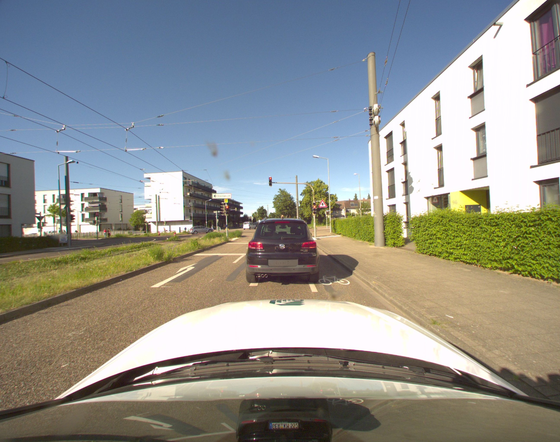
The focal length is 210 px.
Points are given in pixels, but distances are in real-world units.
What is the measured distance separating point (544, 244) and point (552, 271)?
0.52 meters

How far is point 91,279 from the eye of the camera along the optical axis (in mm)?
5202

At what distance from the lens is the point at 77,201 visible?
194 feet

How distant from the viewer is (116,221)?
64.4 meters

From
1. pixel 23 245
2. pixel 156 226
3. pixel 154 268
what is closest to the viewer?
pixel 154 268

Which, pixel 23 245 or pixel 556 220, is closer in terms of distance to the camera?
pixel 556 220

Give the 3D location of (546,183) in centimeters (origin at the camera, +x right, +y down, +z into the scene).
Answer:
(888, -119, 708)

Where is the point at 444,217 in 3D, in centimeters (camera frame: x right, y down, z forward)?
(524, -8, 683)

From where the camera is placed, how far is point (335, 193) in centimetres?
5098

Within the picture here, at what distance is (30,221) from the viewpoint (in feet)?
70.9

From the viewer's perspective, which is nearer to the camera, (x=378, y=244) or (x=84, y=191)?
(x=378, y=244)

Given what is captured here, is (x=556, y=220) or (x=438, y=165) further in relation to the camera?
(x=438, y=165)

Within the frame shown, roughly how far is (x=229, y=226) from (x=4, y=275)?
69.5 m

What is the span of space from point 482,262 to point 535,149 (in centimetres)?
523

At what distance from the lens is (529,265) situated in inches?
178

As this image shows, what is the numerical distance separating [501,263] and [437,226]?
6.98ft

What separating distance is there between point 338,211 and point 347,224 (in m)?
55.4

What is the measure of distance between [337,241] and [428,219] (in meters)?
6.99

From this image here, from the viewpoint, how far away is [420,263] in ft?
20.8

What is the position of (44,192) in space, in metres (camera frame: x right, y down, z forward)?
(-68.26, -7.66, 59.83)

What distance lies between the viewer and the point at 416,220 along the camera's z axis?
26.7ft

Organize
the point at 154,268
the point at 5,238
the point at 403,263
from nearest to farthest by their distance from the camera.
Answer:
the point at 403,263
the point at 154,268
the point at 5,238

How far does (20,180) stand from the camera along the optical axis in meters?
21.0
